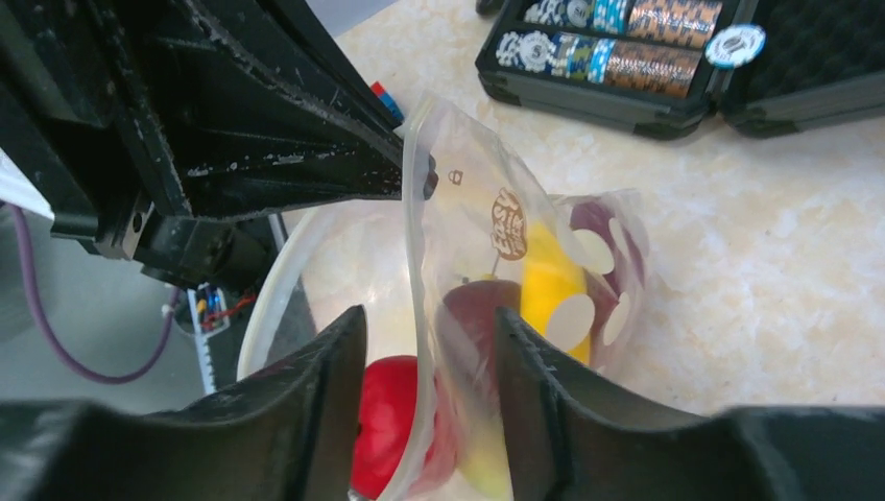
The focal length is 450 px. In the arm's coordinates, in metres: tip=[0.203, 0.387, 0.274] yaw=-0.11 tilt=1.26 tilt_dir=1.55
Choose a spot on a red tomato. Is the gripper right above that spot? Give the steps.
Red tomato: at (388, 401)
Where the gripper would land: (513, 387)
Offset right in the picture ≈ -0.050 m
Offset up in the picture ≈ -0.021 m
Picture right, in the arm's axes = (cos(yaw), sin(yaw)) = (cos(-0.11), sin(-0.11)) = (0.994, -0.110)
Picture up, in the arm's axes = (-sin(yaw), cos(yaw)) = (0.110, 0.994)
Move = offset right × picture right + offset up × picture up = -0.050 × (0.994, -0.110) + (-0.021) × (0.110, 0.994) = (-0.052, -0.015) m
Goal = tip + move = (0.203, 0.387) + (-0.052, -0.015) = (0.151, 0.372) m
Distance to move = √((-0.052)² + (-0.015)²) = 0.054 m
Lined up (within 0.02 m)? 0.054 ≥ 0.02, so no
